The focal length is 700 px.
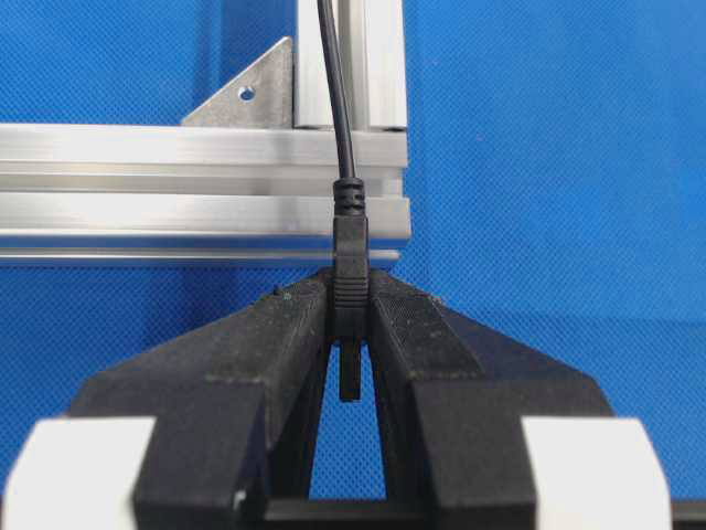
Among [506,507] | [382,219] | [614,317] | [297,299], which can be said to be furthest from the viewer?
[614,317]

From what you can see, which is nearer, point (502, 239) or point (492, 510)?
point (492, 510)

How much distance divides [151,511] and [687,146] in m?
0.217

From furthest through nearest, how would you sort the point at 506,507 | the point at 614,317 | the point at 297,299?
the point at 614,317, the point at 297,299, the point at 506,507

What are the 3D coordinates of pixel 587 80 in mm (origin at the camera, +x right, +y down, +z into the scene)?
(81, -59, 229)

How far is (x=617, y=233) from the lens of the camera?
213 mm

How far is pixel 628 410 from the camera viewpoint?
0.198 meters

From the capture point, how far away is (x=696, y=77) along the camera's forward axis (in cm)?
23.3

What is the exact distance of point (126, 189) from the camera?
0.183 meters

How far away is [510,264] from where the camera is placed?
20.7 cm

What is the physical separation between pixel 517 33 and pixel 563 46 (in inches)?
0.62

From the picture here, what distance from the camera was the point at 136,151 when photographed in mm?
181

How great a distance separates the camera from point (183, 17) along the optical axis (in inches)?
8.63

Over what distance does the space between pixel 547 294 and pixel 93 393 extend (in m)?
0.159

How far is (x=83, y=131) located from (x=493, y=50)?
13.1cm

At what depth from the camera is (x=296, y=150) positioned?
184 millimetres

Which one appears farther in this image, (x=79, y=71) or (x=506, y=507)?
(x=79, y=71)

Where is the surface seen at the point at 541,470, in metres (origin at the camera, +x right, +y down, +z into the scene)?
(0.018, 0.019, 0.063)

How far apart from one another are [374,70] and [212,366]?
0.426 ft

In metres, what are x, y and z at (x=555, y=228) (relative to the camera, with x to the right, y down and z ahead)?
(0.065, -0.010, 0.212)

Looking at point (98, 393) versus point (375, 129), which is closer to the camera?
point (98, 393)

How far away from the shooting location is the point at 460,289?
20.3 centimetres

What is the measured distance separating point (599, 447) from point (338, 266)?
0.289ft
